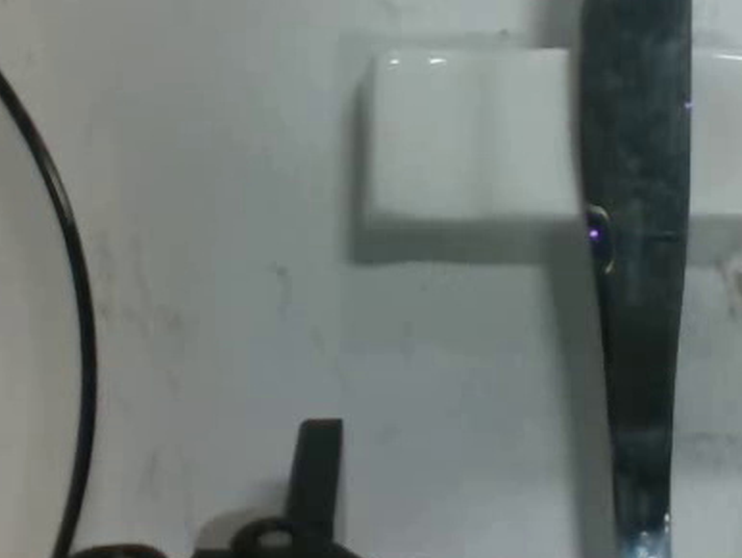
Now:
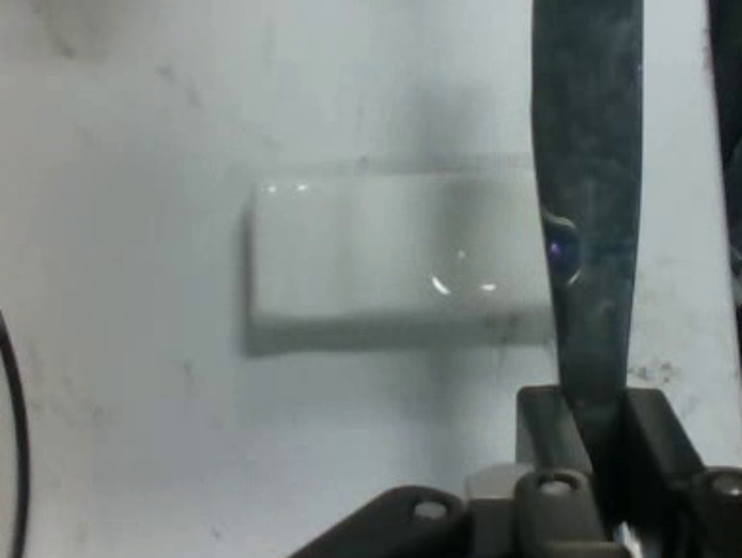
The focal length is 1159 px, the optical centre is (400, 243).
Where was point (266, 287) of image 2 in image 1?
[383, 180]
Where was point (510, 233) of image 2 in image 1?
[691, 126]
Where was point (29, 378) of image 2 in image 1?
[98, 279]
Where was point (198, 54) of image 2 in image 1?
out of view
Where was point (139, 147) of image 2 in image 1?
[233, 8]
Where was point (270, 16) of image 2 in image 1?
out of view
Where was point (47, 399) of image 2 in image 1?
[117, 305]
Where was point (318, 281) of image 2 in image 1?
[448, 177]
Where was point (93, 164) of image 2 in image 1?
[178, 27]
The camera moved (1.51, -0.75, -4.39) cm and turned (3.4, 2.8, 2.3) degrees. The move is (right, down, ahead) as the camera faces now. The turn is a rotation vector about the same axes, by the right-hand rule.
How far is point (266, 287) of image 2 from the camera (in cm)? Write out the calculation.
Same point in image 1: (383, 180)
Lens distortion: small
Without the rotation = (383, 180) rotated by (-3.4, -2.8, -2.3) degrees = (325, 251)
Disparity in x = 325 - 266 = 59 px
Pixels from centre = 325 - 400 = -75 px
Depth = (focal length * move right - pixels from centre * move ahead) / disparity = (1159 * 1.51 - (-75) * (-4.39)) / 59 = (1750.09 - 329.25) / 59 = 1420.84 / 59 = 24.1 cm
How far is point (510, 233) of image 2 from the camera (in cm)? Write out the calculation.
Same point in image 1: (691, 126)
Lens distortion: small
Without the rotation = (691, 126) rotated by (-3.4, -2.8, -2.3) degrees = (627, 186)
Disparity in x = 627 - 510 = 117 px
Pixels from centre = 627 - 400 = 227 px
Depth = (focal length * move right - pixels from centre * move ahead) / disparity = (1159 * 1.51 - 227 * (-4.39)) / 117 = (1750.09 - (-996.53)) / 117 = 2746.62 / 117 = 23.5 cm
